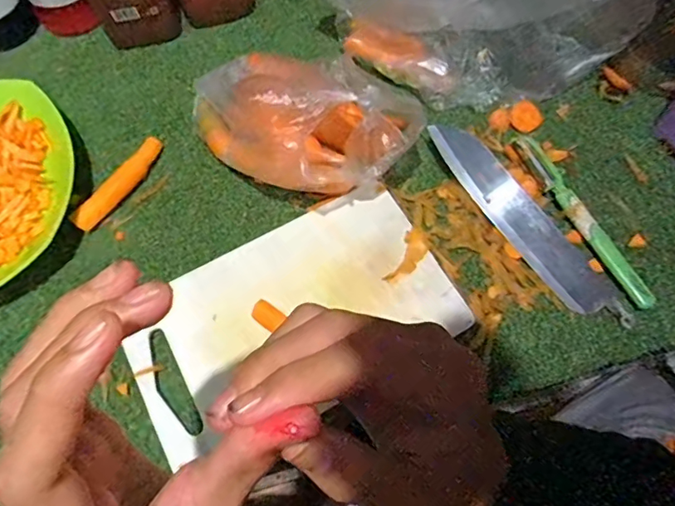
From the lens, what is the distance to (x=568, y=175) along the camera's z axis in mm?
452

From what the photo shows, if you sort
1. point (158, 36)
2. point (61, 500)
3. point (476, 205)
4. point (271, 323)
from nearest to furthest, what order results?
1. point (61, 500)
2. point (271, 323)
3. point (476, 205)
4. point (158, 36)

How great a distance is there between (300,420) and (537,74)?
0.45m

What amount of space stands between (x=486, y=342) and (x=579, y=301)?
83mm

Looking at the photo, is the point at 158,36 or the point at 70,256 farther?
the point at 158,36

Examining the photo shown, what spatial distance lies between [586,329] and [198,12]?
45.8 centimetres

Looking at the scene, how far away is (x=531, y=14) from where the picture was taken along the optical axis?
464 millimetres

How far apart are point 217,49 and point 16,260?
0.897 feet

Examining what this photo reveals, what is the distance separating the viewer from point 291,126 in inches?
14.47

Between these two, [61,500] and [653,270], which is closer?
[61,500]

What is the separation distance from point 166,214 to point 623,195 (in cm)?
39.5

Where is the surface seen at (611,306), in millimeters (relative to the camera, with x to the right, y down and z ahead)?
(213, 42, 404)

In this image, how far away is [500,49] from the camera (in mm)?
468

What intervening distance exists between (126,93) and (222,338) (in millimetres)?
278

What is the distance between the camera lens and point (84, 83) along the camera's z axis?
513mm

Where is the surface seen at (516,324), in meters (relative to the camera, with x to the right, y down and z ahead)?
(0.138, 0.055, 0.399)

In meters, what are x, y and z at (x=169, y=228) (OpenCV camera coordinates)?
(-0.144, -0.021, 0.445)

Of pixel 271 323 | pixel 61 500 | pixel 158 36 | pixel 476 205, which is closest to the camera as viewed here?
pixel 61 500

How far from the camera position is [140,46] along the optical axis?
528 millimetres

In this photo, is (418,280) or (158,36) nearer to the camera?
(418,280)

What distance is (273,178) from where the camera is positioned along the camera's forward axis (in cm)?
40.6

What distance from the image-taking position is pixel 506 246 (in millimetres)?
419

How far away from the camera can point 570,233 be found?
16.85 inches
